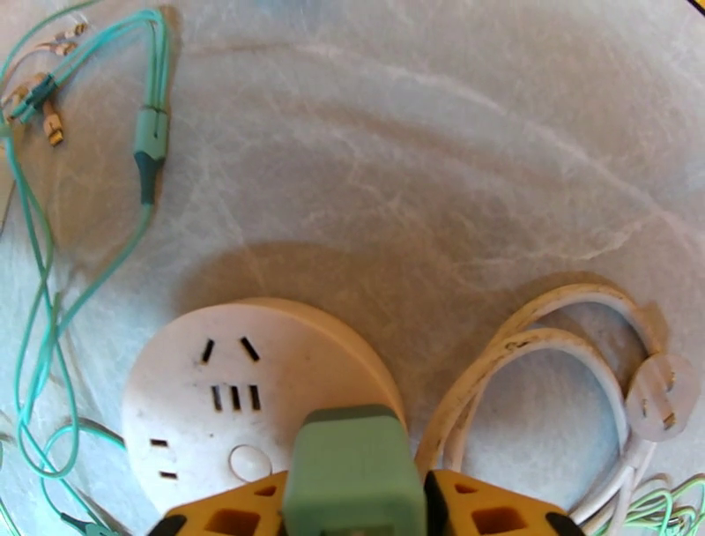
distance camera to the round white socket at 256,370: 0.100 m.
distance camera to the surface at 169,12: 0.128 m.
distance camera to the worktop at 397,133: 0.127 m.
